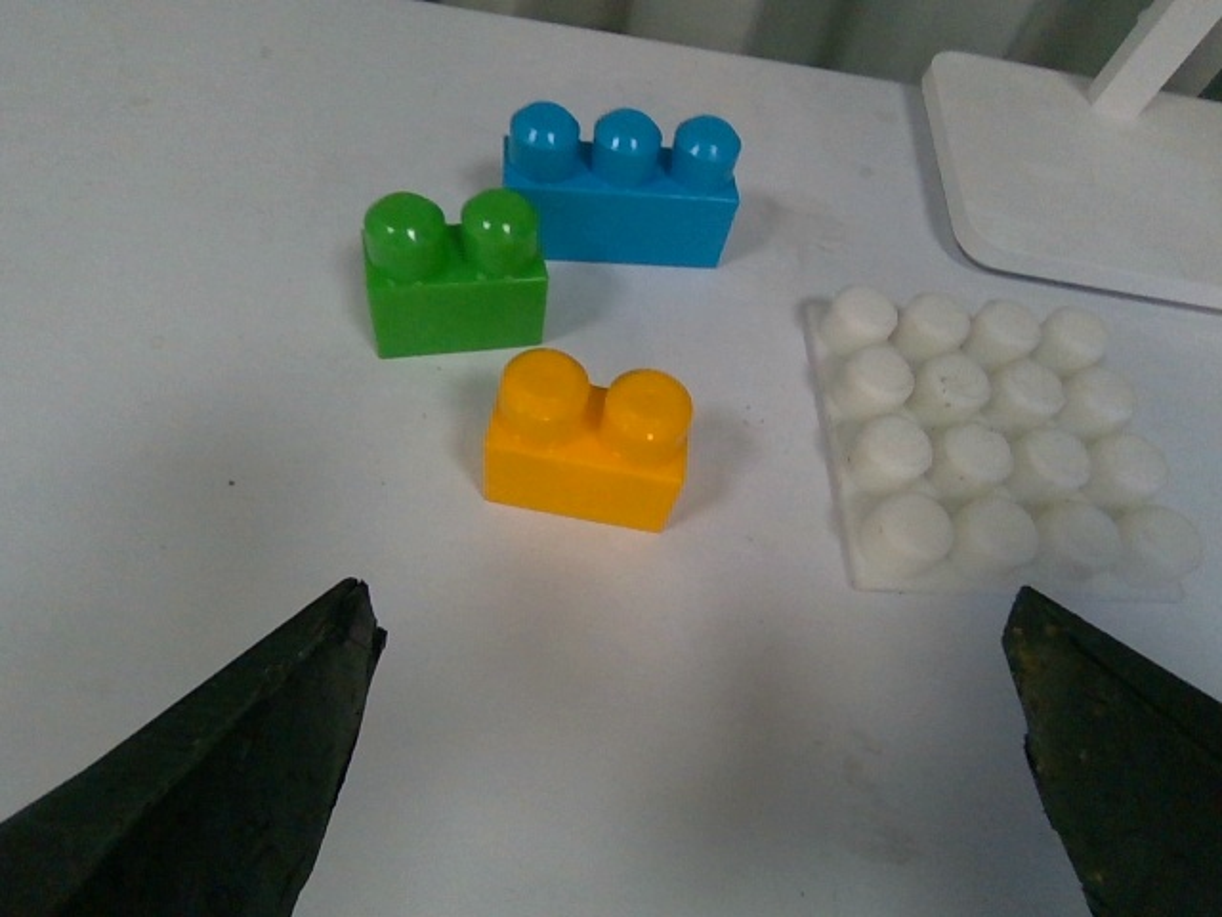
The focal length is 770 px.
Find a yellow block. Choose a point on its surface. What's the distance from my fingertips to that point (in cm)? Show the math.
Where the fingertips would meet: pixel (685, 608), depth ≈ 10.2 cm
Yellow block: pixel (587, 438), depth ≈ 23.6 cm
Ahead = object depth - fingertip depth = 23.6 - 10.2 = 13.4 cm
Right of the fingertips ≈ -1.7 cm
Down from the fingertips ≈ -2.8 cm
Total distance = sqrt(ahead^2 + right^2 + down^2) = sqrt(13.4^2 + (-1.7)^2 + (-2.8)^2) = 13.8 cm
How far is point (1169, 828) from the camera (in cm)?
7.4
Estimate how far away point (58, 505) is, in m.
0.242
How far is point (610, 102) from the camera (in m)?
0.401
